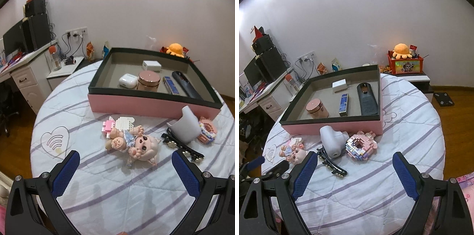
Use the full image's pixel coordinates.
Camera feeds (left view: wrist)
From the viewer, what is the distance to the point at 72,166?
91 millimetres

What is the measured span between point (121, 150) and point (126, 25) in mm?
1154

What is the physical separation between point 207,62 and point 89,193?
1.681 meters

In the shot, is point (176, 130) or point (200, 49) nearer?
point (176, 130)

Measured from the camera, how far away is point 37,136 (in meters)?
0.184

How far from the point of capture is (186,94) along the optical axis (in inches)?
9.86

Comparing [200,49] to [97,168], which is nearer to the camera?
[97,168]

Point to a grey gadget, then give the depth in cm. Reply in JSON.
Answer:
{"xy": [186, 126], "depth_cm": 15.7}

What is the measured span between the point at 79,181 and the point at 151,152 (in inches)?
4.49

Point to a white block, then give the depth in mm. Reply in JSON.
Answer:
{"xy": [152, 65], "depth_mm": 302}

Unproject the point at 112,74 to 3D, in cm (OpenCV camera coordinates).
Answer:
(-1.6, -12.2, 30.4)

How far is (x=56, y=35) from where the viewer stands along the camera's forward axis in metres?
0.853

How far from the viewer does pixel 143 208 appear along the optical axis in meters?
0.113

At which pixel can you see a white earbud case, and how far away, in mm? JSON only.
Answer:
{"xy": [128, 81], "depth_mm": 249}

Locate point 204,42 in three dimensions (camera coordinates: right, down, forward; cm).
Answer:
(98.8, -88.8, 76.2)

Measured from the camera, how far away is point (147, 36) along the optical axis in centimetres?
81.0

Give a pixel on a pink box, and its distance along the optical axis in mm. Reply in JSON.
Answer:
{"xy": [145, 106], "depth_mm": 196}

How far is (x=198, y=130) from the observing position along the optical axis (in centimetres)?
14.8

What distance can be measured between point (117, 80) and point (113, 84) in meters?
0.022

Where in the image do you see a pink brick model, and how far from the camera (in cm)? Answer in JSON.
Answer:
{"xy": [207, 129], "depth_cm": 17.3}

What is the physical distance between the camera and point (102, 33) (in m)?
0.887

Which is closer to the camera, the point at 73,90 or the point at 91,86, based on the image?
the point at 91,86

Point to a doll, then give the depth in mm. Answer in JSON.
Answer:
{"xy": [136, 144], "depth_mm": 146}
